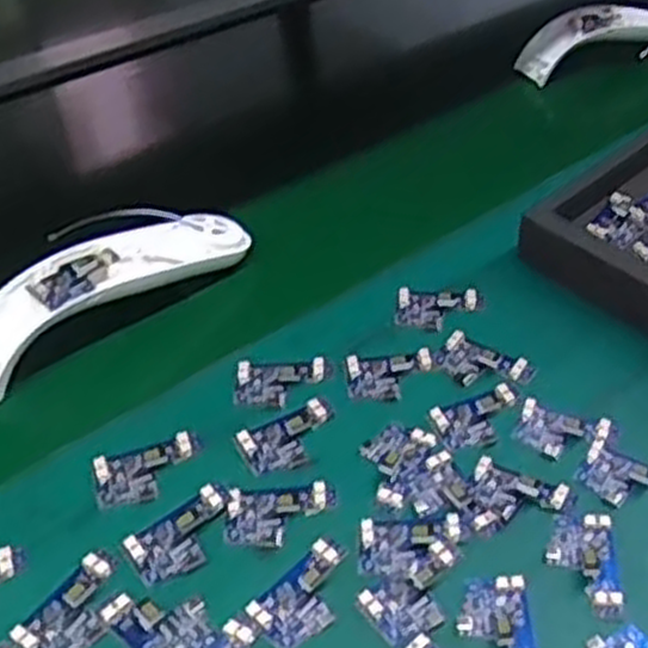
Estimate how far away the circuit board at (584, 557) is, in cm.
47.7
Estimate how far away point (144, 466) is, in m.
0.505
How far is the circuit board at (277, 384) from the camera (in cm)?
55.8
